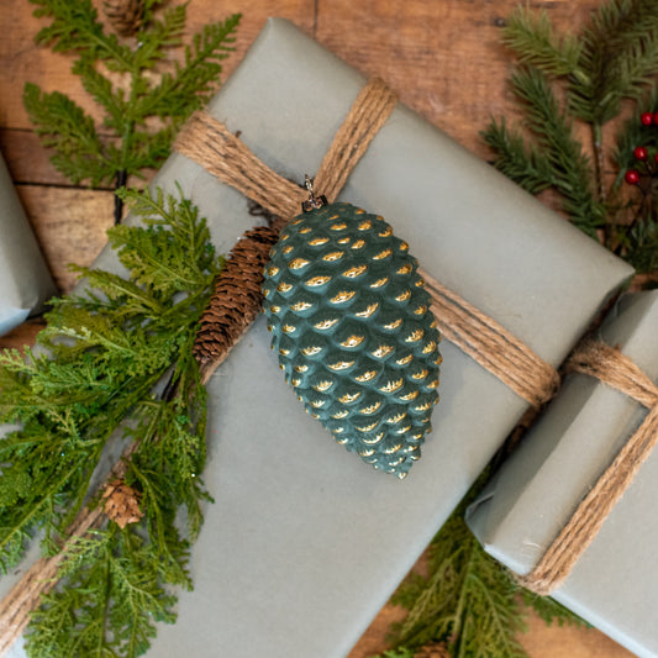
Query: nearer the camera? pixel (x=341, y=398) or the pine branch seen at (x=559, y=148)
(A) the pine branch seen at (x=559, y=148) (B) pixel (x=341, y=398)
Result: B
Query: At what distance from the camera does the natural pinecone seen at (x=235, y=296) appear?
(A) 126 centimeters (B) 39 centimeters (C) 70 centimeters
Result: B
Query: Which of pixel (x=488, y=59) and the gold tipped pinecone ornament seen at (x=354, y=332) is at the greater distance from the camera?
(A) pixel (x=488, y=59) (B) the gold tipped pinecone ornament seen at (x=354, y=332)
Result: A
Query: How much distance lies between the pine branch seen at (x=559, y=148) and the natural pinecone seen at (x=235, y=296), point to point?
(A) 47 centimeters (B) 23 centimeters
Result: B
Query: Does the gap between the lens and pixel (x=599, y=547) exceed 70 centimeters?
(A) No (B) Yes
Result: A
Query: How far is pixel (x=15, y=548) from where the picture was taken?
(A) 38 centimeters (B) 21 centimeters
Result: A
